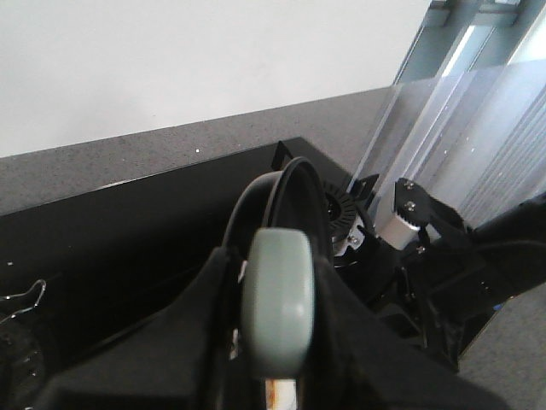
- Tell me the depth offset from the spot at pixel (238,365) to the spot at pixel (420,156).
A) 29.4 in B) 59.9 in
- A)
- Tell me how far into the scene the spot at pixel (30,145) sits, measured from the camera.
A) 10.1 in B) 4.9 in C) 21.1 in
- C)
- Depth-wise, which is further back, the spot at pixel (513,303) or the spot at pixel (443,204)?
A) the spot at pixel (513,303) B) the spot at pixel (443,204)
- A)
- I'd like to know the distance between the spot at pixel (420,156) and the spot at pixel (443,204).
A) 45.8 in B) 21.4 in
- B)
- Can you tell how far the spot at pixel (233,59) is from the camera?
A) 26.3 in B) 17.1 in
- A)
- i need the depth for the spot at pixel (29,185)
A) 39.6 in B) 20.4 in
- B)
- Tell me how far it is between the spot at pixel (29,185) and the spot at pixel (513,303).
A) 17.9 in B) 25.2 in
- B)
